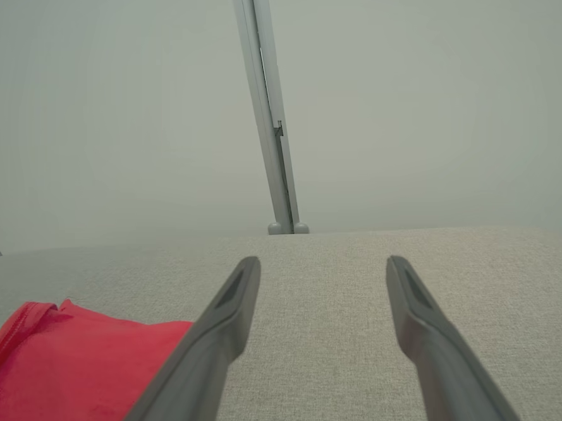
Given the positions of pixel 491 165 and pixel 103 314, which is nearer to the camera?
pixel 103 314

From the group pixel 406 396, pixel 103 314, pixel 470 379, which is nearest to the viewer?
pixel 470 379

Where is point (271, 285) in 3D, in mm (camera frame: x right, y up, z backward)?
(-13, -90, -375)

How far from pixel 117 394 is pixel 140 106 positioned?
0.739 metres

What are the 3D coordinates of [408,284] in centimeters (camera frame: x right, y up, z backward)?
(3.7, -2.1, -8.6)

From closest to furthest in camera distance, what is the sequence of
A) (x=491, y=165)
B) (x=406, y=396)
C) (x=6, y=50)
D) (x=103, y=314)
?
1. (x=406, y=396)
2. (x=103, y=314)
3. (x=491, y=165)
4. (x=6, y=50)

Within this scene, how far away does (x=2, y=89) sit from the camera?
872 millimetres

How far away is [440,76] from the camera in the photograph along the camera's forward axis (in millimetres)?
637

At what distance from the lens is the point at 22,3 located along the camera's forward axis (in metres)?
0.773

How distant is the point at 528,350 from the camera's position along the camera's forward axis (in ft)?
0.776

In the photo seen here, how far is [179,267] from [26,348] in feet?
0.661

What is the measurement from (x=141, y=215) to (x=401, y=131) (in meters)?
0.748

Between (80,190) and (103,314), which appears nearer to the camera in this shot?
(103,314)

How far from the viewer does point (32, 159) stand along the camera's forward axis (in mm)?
945

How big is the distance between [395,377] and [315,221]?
61.8 centimetres

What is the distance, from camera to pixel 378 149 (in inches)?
28.68

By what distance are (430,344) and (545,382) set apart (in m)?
0.244

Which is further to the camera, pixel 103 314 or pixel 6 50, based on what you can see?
pixel 6 50

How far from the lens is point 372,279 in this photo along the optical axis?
1.174 feet

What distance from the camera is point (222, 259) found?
46.3 cm

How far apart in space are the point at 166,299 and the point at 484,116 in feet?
2.306

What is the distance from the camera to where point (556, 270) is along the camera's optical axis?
0.333 metres

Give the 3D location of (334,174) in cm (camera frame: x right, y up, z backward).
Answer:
(13.1, 9.0, -77.7)
